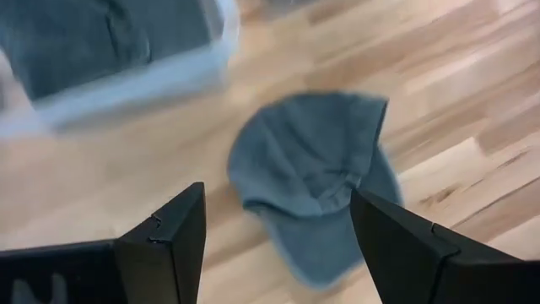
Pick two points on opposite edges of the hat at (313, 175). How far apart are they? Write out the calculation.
Physical size ≈ 23.8 cm
Endpoints: (300, 93), (331, 284)
Apparent size = √((331 − 300)² + (284 − 93)²) = 193 px
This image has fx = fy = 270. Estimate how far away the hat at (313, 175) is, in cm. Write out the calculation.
Depth = focal length × physical size / apparent size = 270 × 23.8 / 193 = 33.3 cm
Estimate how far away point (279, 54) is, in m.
0.368
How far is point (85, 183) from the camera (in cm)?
34.5
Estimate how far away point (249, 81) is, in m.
0.364
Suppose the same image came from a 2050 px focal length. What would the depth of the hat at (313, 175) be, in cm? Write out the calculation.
Depth = focal length × physical size / apparent size = 2050 × 23.8 / 193 = 252.8 cm
